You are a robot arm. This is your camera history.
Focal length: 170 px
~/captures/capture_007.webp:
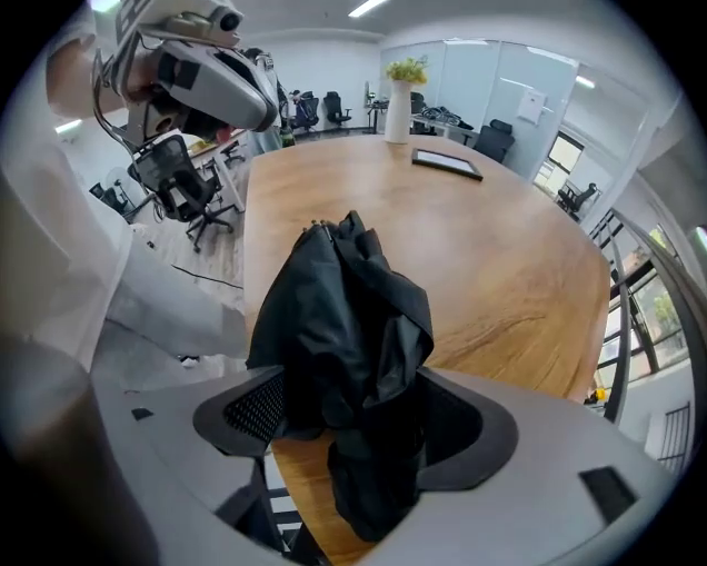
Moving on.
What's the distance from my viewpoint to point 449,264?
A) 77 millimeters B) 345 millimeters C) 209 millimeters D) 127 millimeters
C
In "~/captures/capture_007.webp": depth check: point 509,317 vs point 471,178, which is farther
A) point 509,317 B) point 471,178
B
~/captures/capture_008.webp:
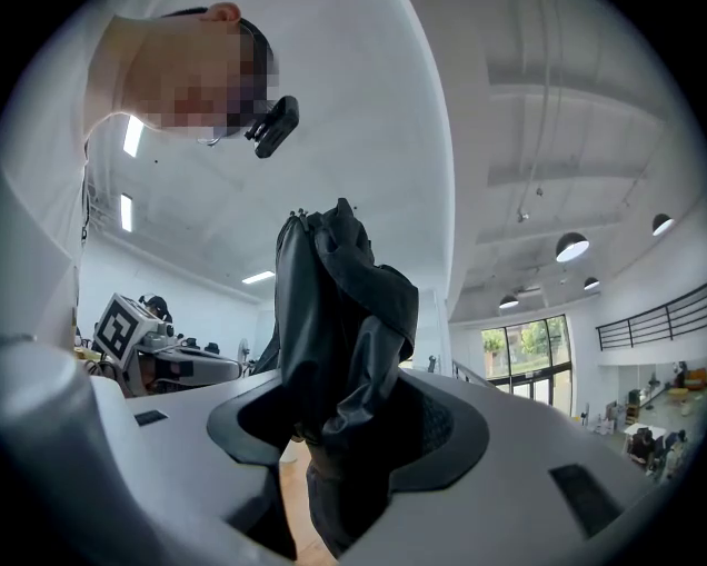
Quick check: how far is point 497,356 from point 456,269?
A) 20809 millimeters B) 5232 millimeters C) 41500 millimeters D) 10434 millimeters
B
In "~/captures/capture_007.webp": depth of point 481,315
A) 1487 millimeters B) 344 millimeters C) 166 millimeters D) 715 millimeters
C
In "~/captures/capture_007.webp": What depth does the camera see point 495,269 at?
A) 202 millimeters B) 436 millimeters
A
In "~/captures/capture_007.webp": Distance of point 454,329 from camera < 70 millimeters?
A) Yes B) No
B
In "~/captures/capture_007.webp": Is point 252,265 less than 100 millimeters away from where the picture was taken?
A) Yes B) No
B
